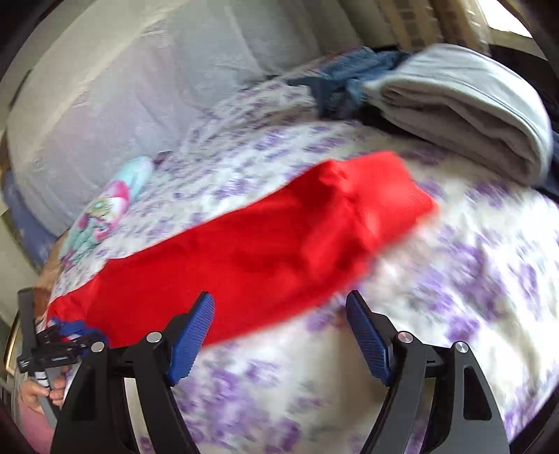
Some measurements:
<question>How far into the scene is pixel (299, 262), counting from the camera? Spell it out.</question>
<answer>One hundred forty millimetres</answer>
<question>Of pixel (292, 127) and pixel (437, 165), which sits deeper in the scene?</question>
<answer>Pixel (292, 127)</answer>
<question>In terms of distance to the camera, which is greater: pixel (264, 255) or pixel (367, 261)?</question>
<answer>Pixel (264, 255)</answer>
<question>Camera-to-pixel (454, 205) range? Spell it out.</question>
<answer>One hundred twenty-two millimetres</answer>
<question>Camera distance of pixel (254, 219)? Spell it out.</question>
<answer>One hundred ninety millimetres</answer>
